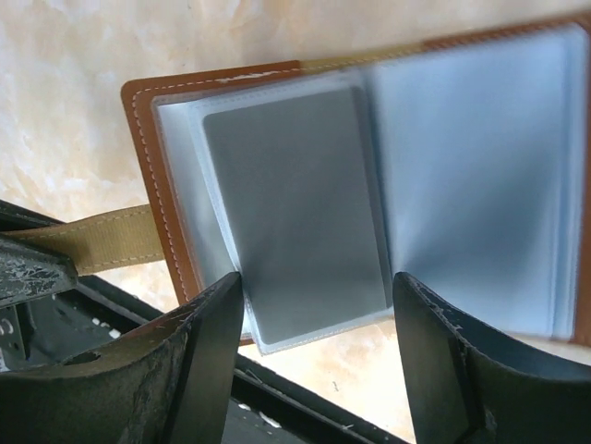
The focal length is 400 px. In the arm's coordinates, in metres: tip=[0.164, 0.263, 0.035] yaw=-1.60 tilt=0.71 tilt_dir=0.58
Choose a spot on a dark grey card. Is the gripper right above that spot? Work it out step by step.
Dark grey card: pixel (290, 145)
Where the gripper would land: (319, 279)
Gap right in the picture ≈ -0.006 m
Gap up in the picture ≈ 0.049 m
Picture right, in the arm's axes = (cos(yaw), sin(yaw)) = (cos(-1.60), sin(-1.60)) = (-0.029, -1.000)
Picture up, in the arm's axes = (-sin(yaw), cos(yaw)) = (1.000, -0.029)
Move = gap right · picture right + gap up · picture up = -0.006 · (-0.029, -1.000) + 0.049 · (1.000, -0.029) = (0.049, 0.005) m
Target = tip + move = (0.164, 0.263) + (0.049, 0.005) = (0.213, 0.268) m
Distance to move = √(0.049² + 0.005²) = 0.049 m
Lined up (within 0.02 m)? 0.049 ≥ 0.02, so no
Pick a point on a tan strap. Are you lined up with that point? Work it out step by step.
Tan strap: pixel (108, 240)
Where the gripper would land: (319, 279)
Gap right in the picture ≈ -0.059 m
Gap up in the picture ≈ 0.018 m
Picture right, in the arm's axes = (cos(yaw), sin(yaw)) = (cos(-1.60), sin(-1.60)) = (-0.029, -1.000)
Picture up, in the arm's axes = (-sin(yaw), cos(yaw)) = (1.000, -0.029)
Move = gap right · picture right + gap up · picture up = -0.059 · (-0.029, -1.000) + 0.018 · (1.000, -0.029) = (0.020, 0.058) m
Target = tip + move = (0.164, 0.263) + (0.020, 0.058) = (0.184, 0.321) m
Distance to move = √(0.020² + 0.058²) = 0.061 m
Lined up (within 0.02 m)? 0.061 ≥ 0.02, so no
